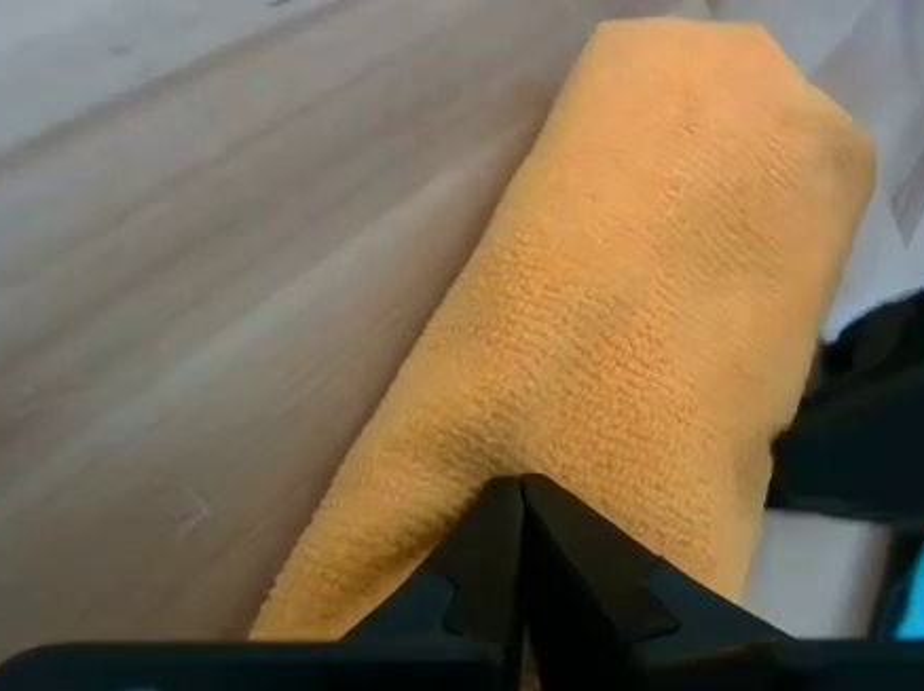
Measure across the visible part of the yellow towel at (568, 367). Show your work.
Physical span ~ 6.8 cm
Endpoints: (447, 297), (766, 483)
Apparent span = sqrt((766 - 447)**2 + (483 - 297)**2) = 369 px
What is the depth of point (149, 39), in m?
0.095
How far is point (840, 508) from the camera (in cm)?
12.6
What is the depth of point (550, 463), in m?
0.109
